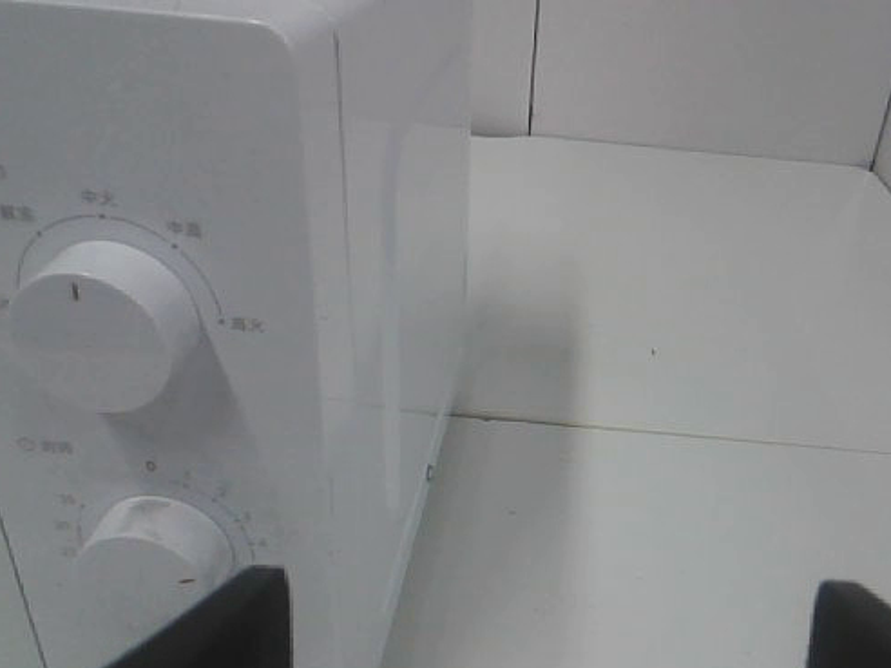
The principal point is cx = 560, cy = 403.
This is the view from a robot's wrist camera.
Q: Tell me the x, y and z of the round dial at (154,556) as seen from the camera, in millimetres, with x right, y down, z forward.
A: (-106, 40, 238)
Q: Estimate the round button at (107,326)'s position minus the fingertip point, component-wise along the camera axes x right, y down, z forward, in millimetres.
A: (-101, -48, 84)
